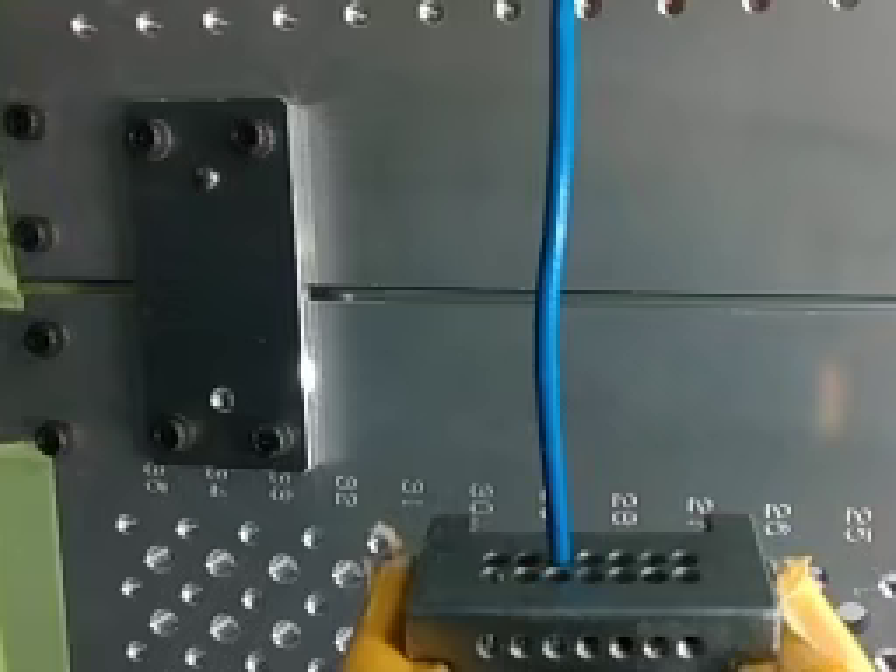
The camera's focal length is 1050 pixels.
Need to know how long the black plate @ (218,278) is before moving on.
0.098 m
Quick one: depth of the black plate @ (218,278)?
0.288 m
